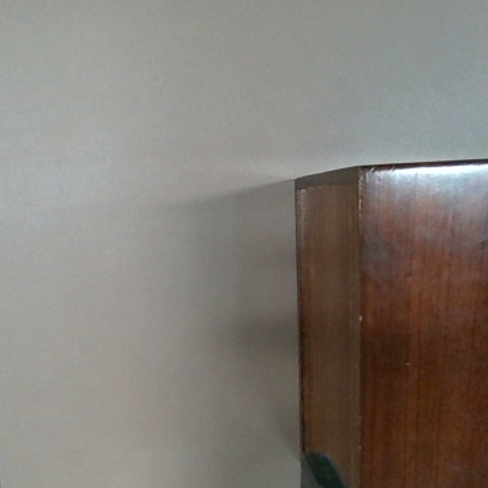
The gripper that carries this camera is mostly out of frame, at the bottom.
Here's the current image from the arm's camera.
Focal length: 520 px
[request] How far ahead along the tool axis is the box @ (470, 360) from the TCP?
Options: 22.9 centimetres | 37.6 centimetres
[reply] 22.9 centimetres
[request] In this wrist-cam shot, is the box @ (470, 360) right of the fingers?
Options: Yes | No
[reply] Yes
